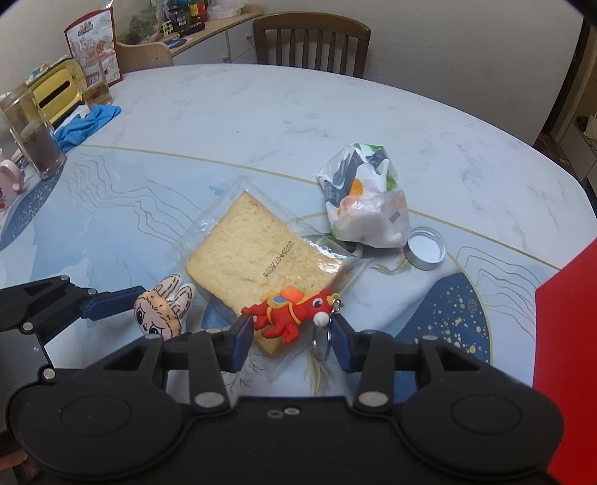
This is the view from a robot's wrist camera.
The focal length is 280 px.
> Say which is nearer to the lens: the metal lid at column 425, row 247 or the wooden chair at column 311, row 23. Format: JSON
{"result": "metal lid"}
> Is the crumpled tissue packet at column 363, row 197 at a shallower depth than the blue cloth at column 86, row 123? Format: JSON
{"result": true}
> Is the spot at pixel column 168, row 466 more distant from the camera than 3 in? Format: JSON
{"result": false}
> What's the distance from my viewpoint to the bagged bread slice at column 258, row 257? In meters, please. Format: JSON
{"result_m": 0.190}
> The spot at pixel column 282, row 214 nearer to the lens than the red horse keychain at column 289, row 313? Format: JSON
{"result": false}
